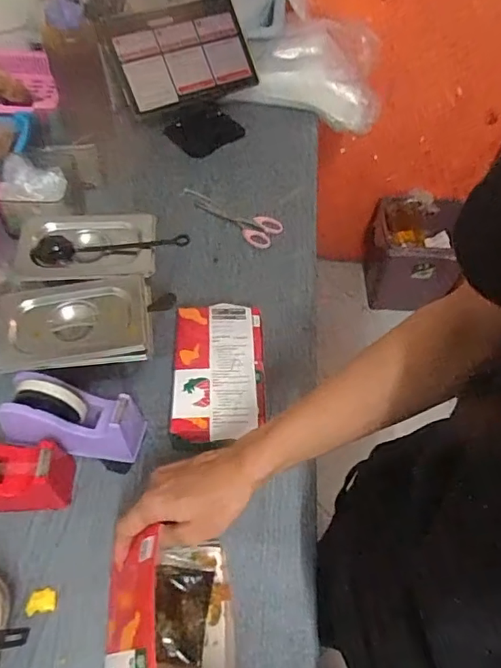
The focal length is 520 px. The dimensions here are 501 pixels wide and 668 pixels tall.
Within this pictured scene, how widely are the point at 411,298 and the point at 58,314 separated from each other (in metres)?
1.417

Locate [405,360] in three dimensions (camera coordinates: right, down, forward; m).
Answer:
(0.132, 0.023, 0.445)

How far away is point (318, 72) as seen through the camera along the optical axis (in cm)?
107.6

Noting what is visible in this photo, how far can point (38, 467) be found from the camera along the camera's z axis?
22.08 inches

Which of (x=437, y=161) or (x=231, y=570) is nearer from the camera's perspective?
(x=231, y=570)

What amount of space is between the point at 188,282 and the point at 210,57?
1.523 feet

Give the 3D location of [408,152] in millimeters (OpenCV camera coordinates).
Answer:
(451, -518, 1484)

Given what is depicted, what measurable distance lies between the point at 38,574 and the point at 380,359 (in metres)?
0.437

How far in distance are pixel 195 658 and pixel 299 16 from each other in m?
1.148

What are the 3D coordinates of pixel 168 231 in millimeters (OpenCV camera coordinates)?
(-127, -159, 807)

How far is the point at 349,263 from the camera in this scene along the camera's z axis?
6.000ft

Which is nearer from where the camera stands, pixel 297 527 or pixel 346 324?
pixel 297 527

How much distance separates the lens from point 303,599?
1.888ft

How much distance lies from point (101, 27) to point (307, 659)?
37.14 inches

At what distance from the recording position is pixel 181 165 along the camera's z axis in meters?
0.959

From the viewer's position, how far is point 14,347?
607 mm

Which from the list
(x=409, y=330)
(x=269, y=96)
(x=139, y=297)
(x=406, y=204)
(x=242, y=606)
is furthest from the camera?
(x=406, y=204)

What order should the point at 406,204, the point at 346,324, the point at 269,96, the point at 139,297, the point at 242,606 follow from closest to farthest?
the point at 242,606 → the point at 139,297 → the point at 269,96 → the point at 406,204 → the point at 346,324

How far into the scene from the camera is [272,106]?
1065mm

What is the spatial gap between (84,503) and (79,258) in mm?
313

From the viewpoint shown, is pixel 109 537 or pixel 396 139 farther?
pixel 396 139

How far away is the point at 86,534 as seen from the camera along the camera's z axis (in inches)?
23.52

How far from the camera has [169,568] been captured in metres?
0.539
